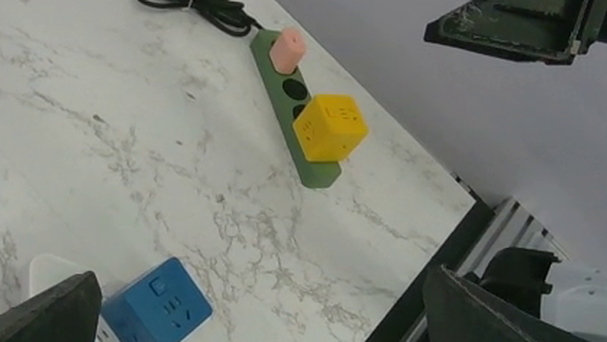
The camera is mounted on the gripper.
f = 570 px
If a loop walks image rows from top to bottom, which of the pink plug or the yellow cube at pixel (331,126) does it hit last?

the yellow cube

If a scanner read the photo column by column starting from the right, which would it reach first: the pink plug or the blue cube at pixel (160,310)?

the pink plug

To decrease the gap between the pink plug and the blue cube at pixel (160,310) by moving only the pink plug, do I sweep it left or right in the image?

left

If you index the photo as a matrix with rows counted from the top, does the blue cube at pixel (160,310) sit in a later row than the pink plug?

yes

